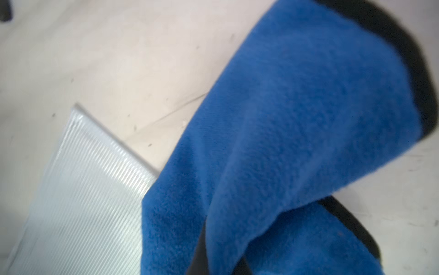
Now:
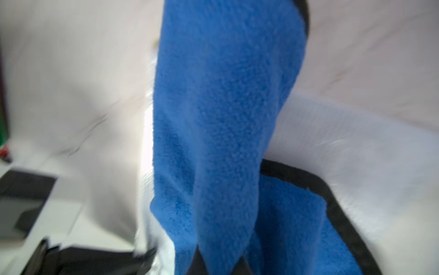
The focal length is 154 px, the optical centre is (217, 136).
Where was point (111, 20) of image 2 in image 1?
[73, 159]
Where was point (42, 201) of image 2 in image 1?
out of view
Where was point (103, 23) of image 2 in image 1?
[65, 159]
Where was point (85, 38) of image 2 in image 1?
[43, 166]
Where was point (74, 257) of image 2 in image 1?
out of view
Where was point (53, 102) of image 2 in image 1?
out of view
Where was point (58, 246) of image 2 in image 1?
out of view
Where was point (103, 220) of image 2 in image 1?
out of view
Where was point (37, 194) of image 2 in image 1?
out of view
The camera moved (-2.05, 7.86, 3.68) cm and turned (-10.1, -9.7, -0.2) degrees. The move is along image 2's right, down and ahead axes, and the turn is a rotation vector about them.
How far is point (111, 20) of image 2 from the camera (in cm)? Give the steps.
In image 1: (73, 159)
Lens distortion: small, but non-square pixels can throw off triangulation
Depth by eye ≈ 12.3 cm
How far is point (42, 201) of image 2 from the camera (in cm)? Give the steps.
In image 1: out of view, so can't triangulate
Depth by eye ≈ 10.8 cm
